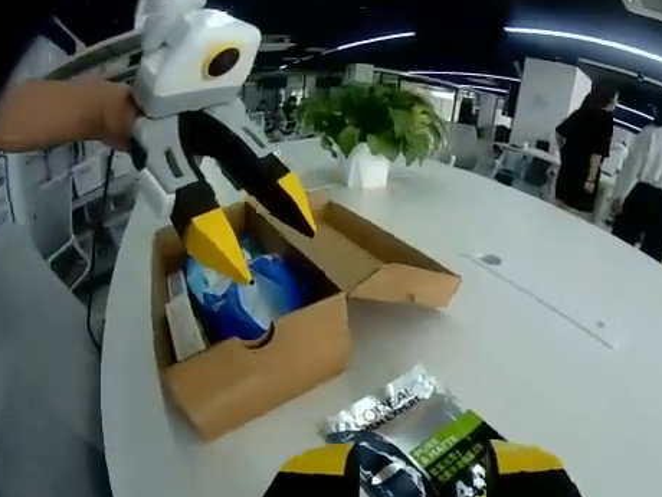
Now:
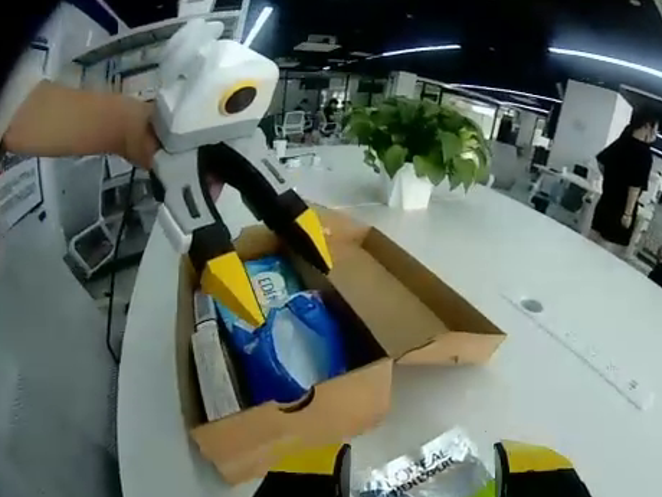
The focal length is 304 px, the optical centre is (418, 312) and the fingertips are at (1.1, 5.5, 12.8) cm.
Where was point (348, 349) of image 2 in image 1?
[306, 296]
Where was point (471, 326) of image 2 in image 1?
[420, 265]
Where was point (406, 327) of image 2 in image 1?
[358, 269]
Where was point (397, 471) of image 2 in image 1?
[364, 411]
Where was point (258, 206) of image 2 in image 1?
[237, 176]
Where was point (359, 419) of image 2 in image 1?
[321, 362]
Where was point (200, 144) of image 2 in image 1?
[181, 110]
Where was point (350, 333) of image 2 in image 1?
[308, 284]
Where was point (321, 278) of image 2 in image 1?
[282, 242]
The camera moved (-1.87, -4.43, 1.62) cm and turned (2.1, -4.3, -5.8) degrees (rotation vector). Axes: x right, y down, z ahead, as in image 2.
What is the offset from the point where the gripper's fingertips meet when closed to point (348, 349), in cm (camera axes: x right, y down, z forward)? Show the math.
Match in image 1: (306, 296)
Lens distortion: small
Without the rotation = (306, 296) rotated by (-2.1, 4.3, 5.8) degrees = (333, 298)
Disparity in y = 298 - 349 = -51 px
Pixels from centre = 298 - 312 = -14 px
Depth = (focal length * move down - pixels from centre * move ahead) / disparity = (304 * (-4.43) - (-14) * 1.62) / (-51) = (-1346.72 - (-22.68)) / (-51) = -1324.04 / (-51) = 26.0 cm
Right of the camera ~ -6.2 cm
Down from the camera ~ 3.2 cm
From the fingertips = (right, down, depth) - fingertips = (-6.2, 3.2, 26.0) - (1.1, 5.5, 12.8) = (-7.3, -2.3, 13.2) cm
Between the fingers? no
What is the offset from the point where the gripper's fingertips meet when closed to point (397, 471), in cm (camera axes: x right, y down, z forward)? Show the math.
Match in image 1: (364, 411)
Lens distortion: too large to triangulate
Estimated depth ~ 23.1 cm
Right of the camera ~ -1.7 cm
Down from the camera ~ 13.4 cm
From the fingertips = (right, down, depth) - fingertips = (-1.7, 13.4, 23.1) - (1.1, 5.5, 12.8) = (-2.8, 7.9, 10.3) cm
Between the fingers? no
